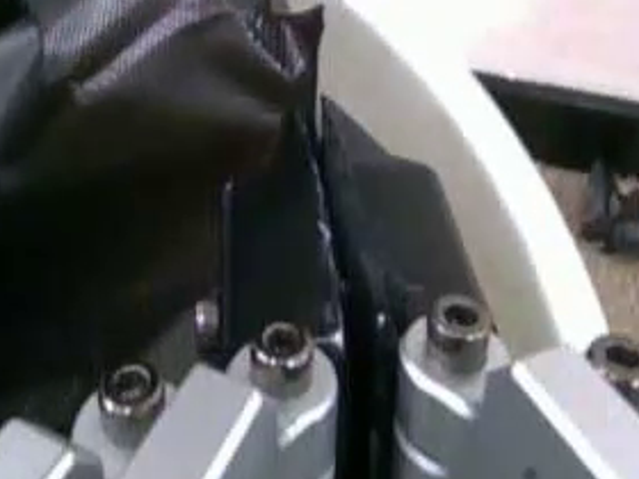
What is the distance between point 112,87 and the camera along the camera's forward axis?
13.3 cm

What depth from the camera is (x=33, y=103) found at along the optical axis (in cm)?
13.5

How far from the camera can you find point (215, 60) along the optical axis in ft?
0.436

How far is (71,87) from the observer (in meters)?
0.133

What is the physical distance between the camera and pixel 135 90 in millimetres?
133

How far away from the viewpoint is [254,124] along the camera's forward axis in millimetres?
135

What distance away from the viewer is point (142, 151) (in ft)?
0.453

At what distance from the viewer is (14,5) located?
0.474ft
